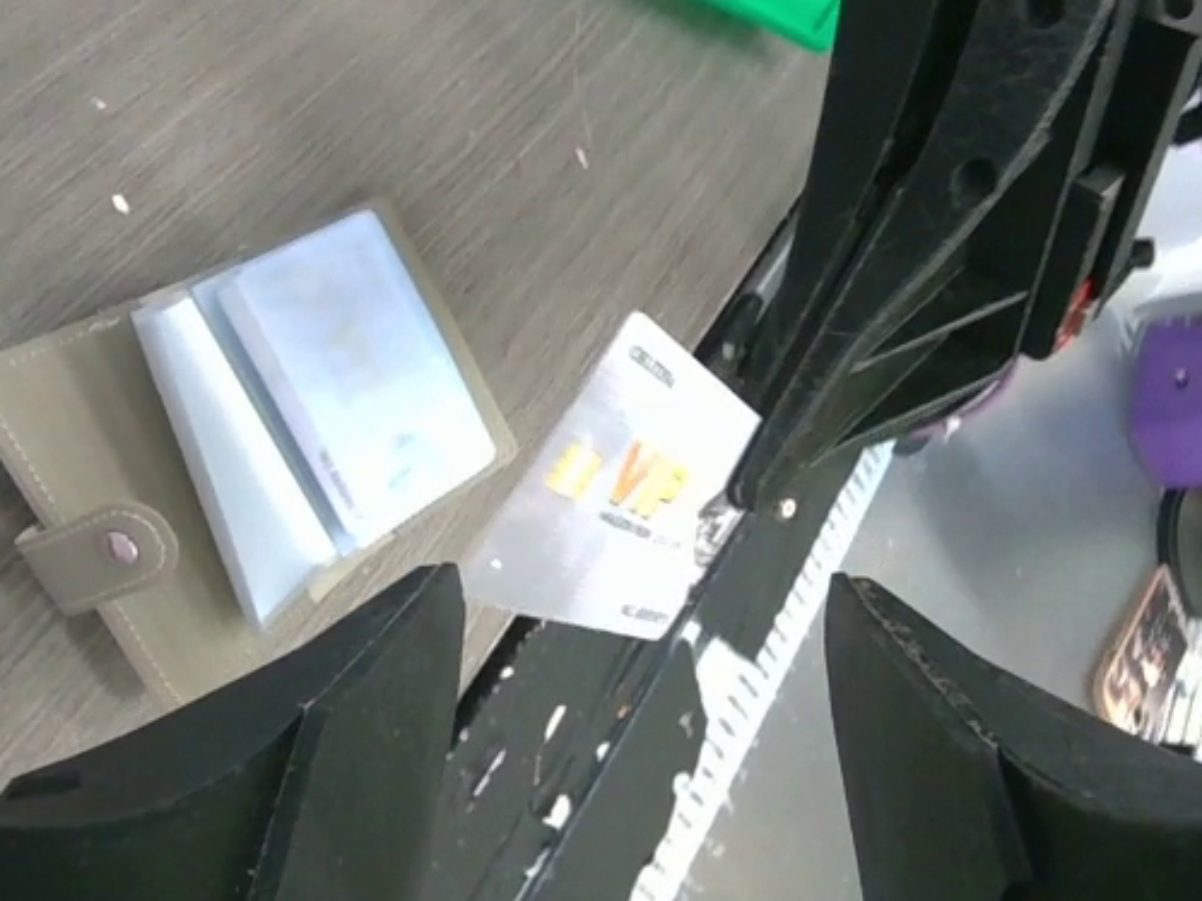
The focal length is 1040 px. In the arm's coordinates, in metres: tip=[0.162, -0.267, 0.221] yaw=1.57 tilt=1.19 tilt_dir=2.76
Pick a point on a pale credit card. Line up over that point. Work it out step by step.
Pale credit card: at (584, 557)
Going straight down, the gripper lands at: (185, 601)
Gap right in the image ≈ 0.021 m
Gap up in the image ≈ 0.006 m
Image right, in the arm's axes = (cos(yaw), sin(yaw)) = (cos(1.57), sin(1.57)) = (0.001, 1.000)
Image up, in the arm's axes = (-sin(yaw), cos(yaw)) = (-1.000, 0.001)
Move = gap right × image right + gap up × image up = 0.021 × (0.001, 1.000) + 0.006 × (-1.000, 0.001) = (-0.006, 0.021) m
Target = tip + move = (0.162, -0.267) + (-0.006, 0.021) = (0.156, -0.246) m
Distance to move = √((-0.006)² + 0.021²) = 0.022 m
Lined up before moving (within 0.02 m)? 0.022 ≥ 0.02, so no
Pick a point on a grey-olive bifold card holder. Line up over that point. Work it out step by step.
Grey-olive bifold card holder: at (234, 425)
Going straight down, the gripper lands at: (185, 601)
Gap right in the image ≈ 0.014 m
Gap up in the image ≈ 0.052 m
Image right, in the arm's axes = (cos(yaw), sin(yaw)) = (cos(1.57), sin(1.57)) = (0.001, 1.000)
Image up, in the arm's axes = (-sin(yaw), cos(yaw)) = (-1.000, 0.001)
Move = gap right × image right + gap up × image up = 0.014 × (0.001, 1.000) + 0.052 × (-1.000, 0.001) = (-0.052, 0.014) m
Target = tip + move = (0.162, -0.267) + (-0.052, 0.014) = (0.110, -0.253) m
Distance to move = √((-0.052)² + 0.014²) = 0.054 m
Lined up before moving (within 0.02 m)? 0.054 ≥ 0.02, so no
